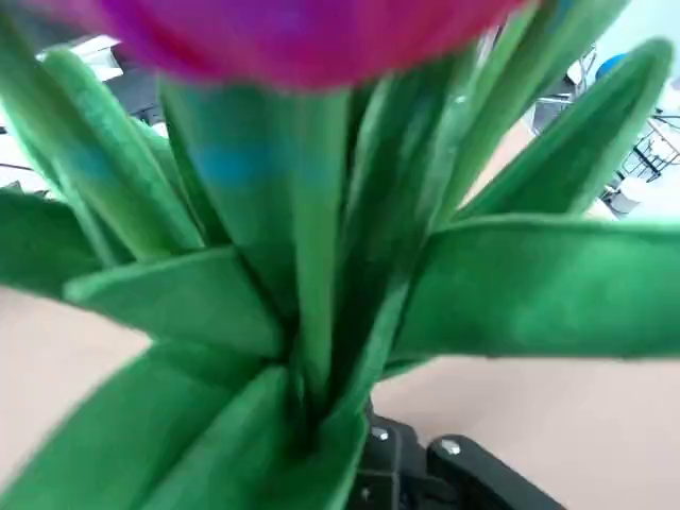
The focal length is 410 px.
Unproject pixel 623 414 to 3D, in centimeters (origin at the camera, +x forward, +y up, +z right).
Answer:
(47.9, -18.3, 32.9)

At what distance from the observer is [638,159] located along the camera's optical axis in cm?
152.9

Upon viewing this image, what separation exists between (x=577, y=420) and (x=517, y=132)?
1.389 feet

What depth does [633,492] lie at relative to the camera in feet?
1.470

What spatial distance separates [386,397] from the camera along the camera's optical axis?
0.492 meters

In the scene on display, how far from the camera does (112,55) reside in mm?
704

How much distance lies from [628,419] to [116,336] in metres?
0.634

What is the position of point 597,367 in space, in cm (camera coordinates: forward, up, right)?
(50.2, -13.3, 31.4)

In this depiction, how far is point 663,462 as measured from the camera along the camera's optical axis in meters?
0.459

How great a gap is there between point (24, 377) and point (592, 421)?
688mm

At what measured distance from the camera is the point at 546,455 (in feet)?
1.522

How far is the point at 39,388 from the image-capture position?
0.499m

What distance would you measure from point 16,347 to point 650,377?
792 millimetres

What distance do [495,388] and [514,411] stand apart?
1.29 inches

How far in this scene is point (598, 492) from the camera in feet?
1.472

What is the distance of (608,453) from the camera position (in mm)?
464

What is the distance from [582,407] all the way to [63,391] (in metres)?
0.626

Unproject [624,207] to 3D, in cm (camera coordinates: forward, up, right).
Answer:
(149.3, 19.0, 103.0)
